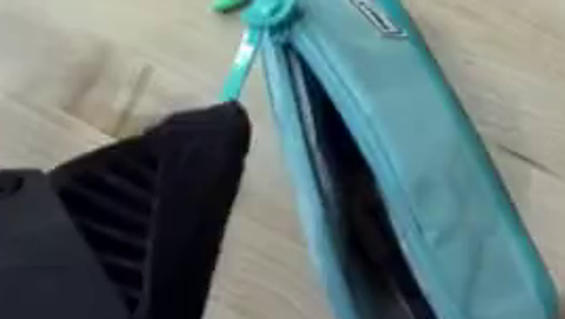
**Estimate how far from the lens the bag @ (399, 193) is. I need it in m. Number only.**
0.31

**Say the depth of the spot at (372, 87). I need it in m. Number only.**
0.33

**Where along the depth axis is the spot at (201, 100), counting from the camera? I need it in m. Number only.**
0.45

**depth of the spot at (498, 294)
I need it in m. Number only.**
0.31

